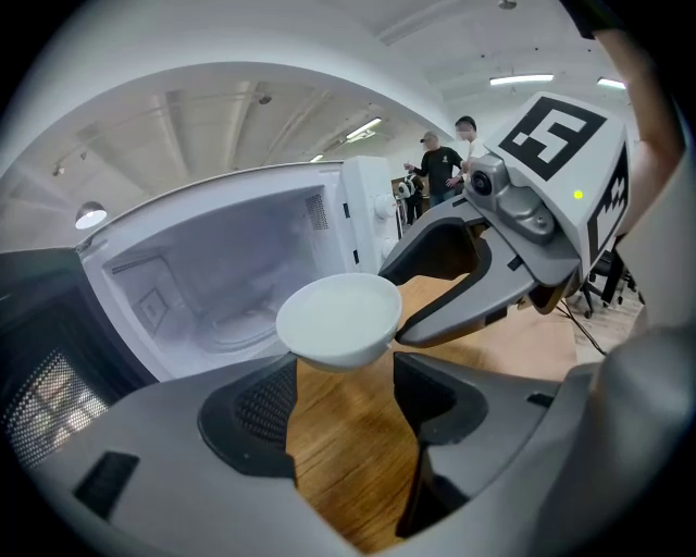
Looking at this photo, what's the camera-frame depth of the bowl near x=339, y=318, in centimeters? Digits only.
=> 11.8
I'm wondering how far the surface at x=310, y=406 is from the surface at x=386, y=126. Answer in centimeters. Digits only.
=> 545.0
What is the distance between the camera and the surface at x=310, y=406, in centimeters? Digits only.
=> 16.2
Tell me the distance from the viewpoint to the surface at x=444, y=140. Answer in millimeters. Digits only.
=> 2875
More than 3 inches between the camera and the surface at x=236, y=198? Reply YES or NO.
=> YES
